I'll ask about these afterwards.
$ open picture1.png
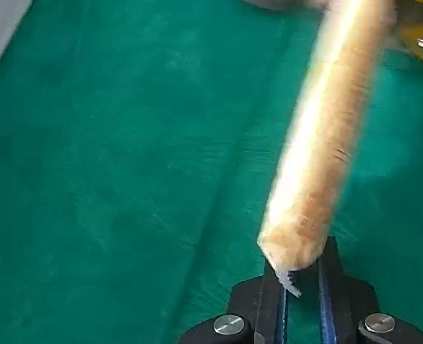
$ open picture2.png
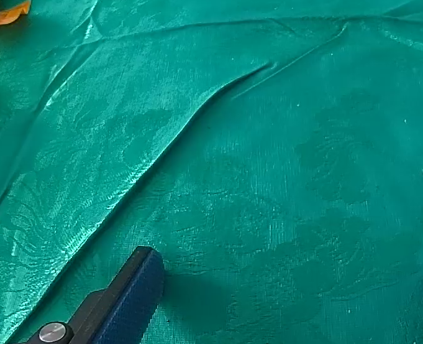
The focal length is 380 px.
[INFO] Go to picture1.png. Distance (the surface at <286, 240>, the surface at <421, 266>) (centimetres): 7.3
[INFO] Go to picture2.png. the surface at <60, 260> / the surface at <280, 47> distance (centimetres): 13.8
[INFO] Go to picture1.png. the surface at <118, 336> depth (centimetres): 15.6
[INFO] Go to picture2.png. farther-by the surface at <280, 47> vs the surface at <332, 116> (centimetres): 3.1
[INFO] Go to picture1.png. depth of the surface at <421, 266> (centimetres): 12.6
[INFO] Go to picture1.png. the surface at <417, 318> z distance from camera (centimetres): 12.1
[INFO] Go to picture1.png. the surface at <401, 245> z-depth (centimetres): 13.1
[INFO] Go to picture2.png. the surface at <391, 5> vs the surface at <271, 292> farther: surface at <391, 5>
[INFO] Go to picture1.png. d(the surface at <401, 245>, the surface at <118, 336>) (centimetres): 12.5
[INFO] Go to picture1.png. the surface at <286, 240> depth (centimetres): 8.9
